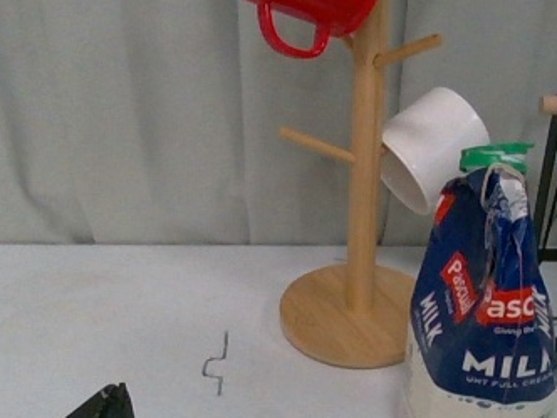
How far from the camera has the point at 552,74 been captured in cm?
53.0

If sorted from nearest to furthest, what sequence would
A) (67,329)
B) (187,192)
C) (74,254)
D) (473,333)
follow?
(473,333)
(67,329)
(187,192)
(74,254)

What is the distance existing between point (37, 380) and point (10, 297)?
0.119m

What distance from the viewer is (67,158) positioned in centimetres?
58.7

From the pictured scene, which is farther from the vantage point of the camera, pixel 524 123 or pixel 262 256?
pixel 262 256

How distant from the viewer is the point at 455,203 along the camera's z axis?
331 mm

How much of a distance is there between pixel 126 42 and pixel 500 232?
35.0 cm

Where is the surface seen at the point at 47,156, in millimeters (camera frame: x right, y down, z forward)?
(-195, -43, 591)

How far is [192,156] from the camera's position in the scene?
0.578 metres

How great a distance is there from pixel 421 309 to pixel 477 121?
18.1 centimetres

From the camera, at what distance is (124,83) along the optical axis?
1.764 ft

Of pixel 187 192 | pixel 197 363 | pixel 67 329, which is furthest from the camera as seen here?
pixel 187 192

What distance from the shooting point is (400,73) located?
1.716 feet

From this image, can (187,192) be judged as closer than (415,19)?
No

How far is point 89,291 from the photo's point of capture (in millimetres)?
588

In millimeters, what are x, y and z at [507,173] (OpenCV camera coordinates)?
(99, -15, 284)

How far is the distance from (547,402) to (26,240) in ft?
1.673

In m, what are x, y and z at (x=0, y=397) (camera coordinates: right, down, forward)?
(-0.193, 0.132, 0.476)

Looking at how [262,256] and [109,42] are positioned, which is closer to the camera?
[109,42]

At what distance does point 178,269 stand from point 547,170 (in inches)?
12.90

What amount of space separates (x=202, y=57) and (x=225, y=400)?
259 millimetres

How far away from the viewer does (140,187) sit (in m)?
0.596

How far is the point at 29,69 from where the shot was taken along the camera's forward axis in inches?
21.58
